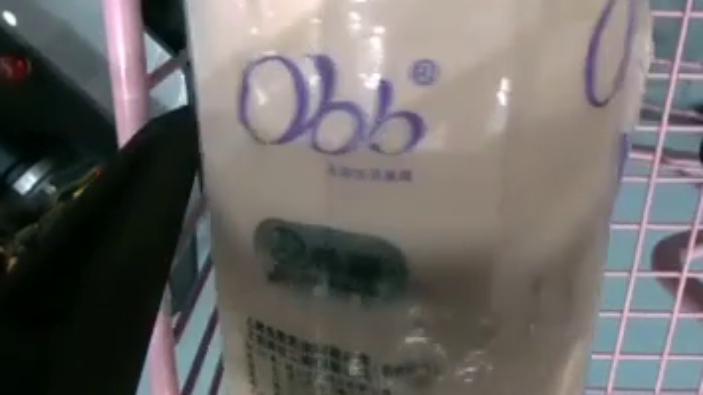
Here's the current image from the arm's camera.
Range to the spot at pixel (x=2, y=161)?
725 mm
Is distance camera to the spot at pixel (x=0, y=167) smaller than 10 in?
No
